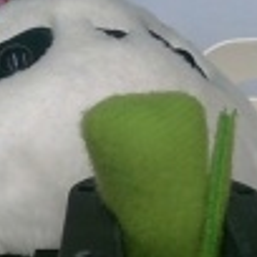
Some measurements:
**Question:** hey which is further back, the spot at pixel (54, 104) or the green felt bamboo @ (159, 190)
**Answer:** spot at pixel (54, 104)

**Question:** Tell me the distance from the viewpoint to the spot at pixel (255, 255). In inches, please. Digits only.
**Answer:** 3.0

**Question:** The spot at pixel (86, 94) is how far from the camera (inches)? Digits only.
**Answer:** 4.6

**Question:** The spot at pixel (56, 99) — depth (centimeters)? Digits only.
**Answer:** 11.5

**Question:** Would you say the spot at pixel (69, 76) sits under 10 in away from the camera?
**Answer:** yes

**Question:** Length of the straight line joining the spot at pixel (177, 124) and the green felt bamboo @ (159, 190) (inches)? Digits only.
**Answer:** 0.4

